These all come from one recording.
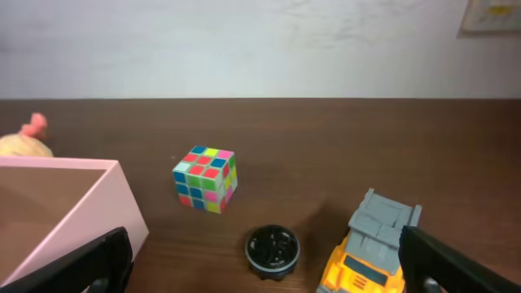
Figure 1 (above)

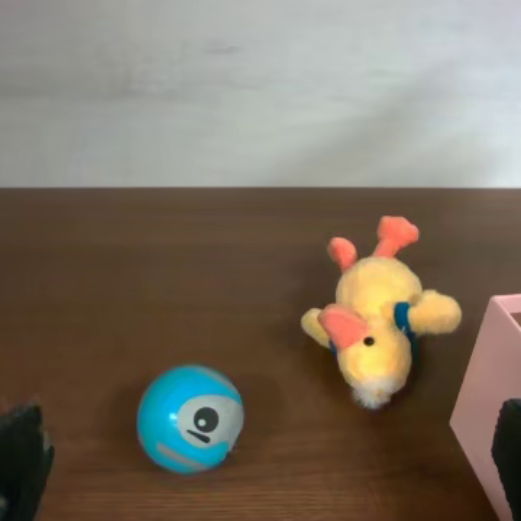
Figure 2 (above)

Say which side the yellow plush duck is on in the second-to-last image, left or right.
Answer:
Left
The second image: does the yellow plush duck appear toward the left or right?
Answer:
Right
